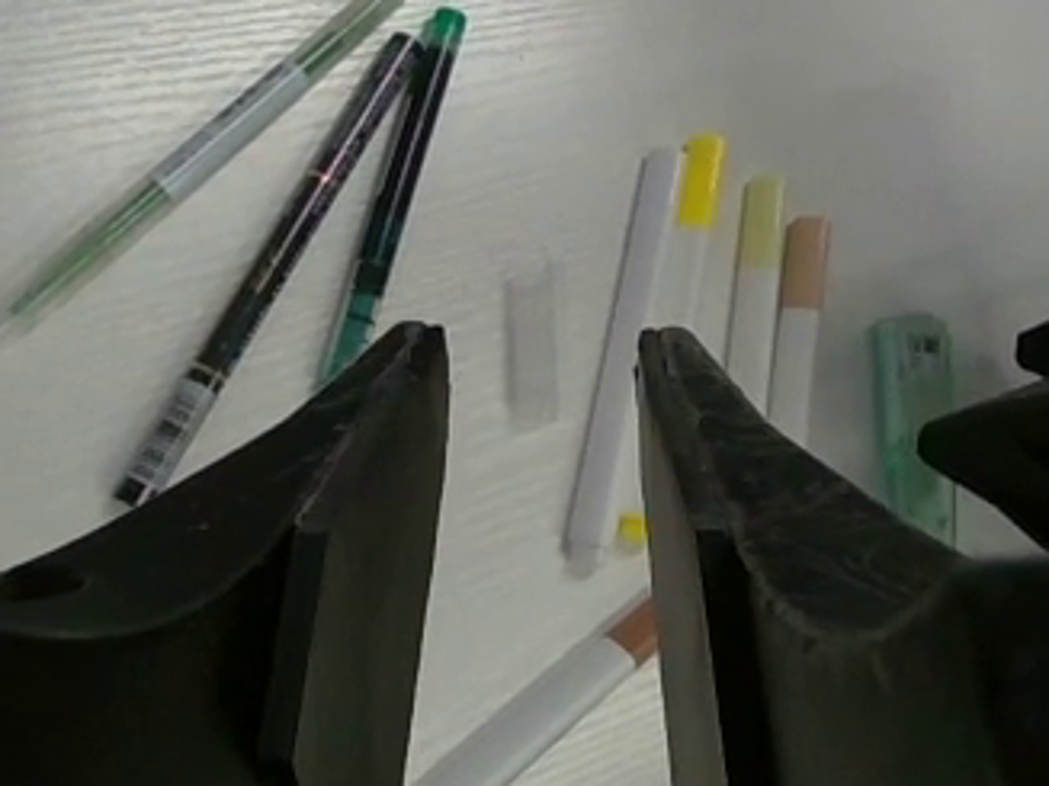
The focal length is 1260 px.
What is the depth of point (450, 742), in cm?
31.7
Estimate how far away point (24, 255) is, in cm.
29.3
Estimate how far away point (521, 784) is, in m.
0.323
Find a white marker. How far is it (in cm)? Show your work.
Pixel: (611, 434)
Edge pixels: (582, 575), (670, 151)
Size in pixels = √((670 - 582)² + (575 - 151)²) = 433 px
Real size ≈ 12.5 cm
Distance = focal length · real size / size in pixels = 1260 · 12.5 / 433 = 36.4 cm
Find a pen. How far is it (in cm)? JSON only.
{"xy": [197, 393], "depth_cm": 30.0}
